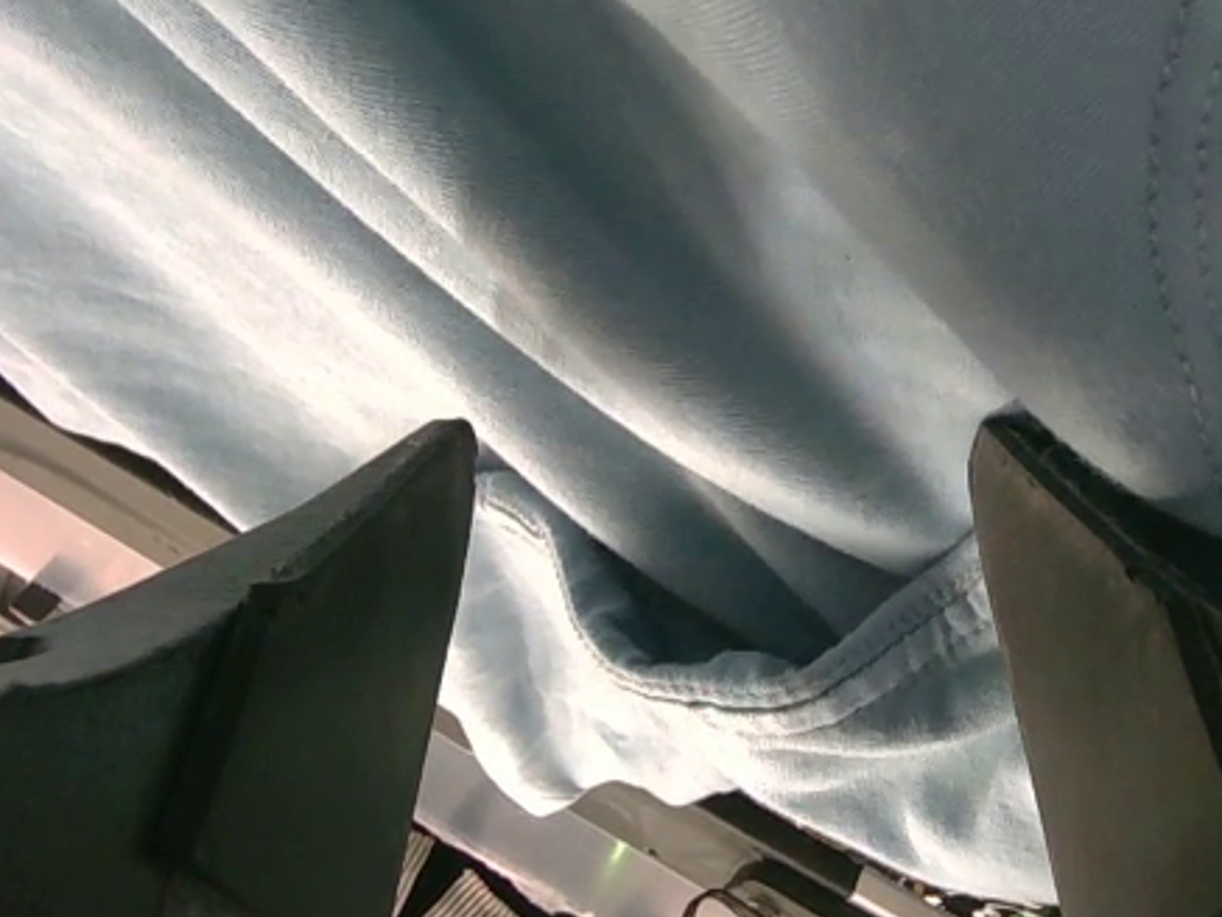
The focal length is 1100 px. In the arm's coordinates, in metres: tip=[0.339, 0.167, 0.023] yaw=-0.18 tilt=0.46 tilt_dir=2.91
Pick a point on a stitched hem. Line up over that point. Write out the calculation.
Stitched hem: at (773, 689)
Going straight down, the gripper lands at: (731, 423)
Offset right in the picture ≈ 0.013 m
Offset up in the picture ≈ -0.058 m
Picture right, in the arm's axes = (cos(yaw), sin(yaw)) = (cos(-0.18), sin(-0.18)) = (0.984, -0.179)
Picture up, in the arm's axes = (-sin(yaw), cos(yaw)) = (0.179, 0.984)
Move = offset right · picture right + offset up · picture up = 0.013 · (0.984, -0.179) + (-0.058) · (0.179, 0.984) = (0.002, -0.059) m
Goal = tip + move = (0.339, 0.167) + (0.002, -0.059) = (0.341, 0.108) m
Distance to move = √(0.002² + (-0.059)²) = 0.059 m
Lined up to begin with (within 0.02 m)? 0.059 ≥ 0.02, so no
